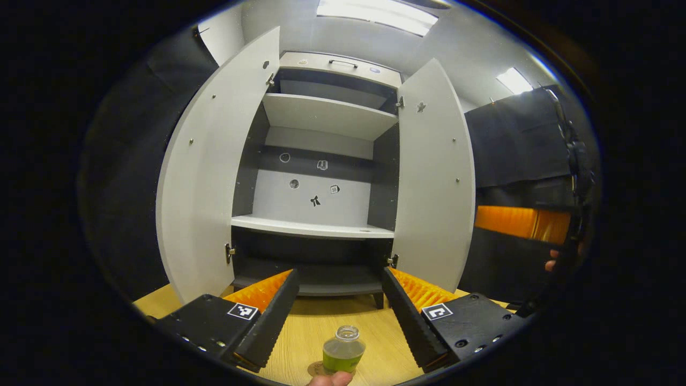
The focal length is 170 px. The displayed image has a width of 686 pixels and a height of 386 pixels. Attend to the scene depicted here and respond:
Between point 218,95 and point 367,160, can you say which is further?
point 367,160

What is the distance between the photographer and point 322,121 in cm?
61.1

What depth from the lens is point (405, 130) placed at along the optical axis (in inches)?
18.61

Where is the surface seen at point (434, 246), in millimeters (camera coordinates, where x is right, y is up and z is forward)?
(197, -123, 312)

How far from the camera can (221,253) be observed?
0.952 feet

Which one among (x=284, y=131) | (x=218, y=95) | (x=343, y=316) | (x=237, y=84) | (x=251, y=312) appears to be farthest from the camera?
(x=284, y=131)

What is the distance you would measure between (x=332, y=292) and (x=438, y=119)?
0.585 m

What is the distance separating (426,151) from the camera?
376 mm

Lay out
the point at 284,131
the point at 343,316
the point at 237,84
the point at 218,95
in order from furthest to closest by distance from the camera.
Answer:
the point at 284,131
the point at 343,316
the point at 237,84
the point at 218,95

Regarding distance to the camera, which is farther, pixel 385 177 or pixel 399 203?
pixel 385 177

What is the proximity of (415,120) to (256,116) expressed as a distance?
48.8 centimetres

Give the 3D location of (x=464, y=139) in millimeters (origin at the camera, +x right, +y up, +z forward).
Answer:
(240, 126, 255)

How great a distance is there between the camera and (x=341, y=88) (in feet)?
1.889

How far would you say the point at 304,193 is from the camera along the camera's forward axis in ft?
2.250

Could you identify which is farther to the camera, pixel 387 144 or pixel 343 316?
pixel 387 144

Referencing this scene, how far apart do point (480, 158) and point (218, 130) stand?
51.22 inches

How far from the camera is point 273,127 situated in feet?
2.154

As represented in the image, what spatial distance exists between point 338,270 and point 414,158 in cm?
50.3

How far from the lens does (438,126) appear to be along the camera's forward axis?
0.329m

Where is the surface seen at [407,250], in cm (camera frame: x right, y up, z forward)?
(16.9, -16.0, 40.1)

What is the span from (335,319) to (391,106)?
34.83 inches

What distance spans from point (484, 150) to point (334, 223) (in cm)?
108.1

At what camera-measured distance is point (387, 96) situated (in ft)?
1.923
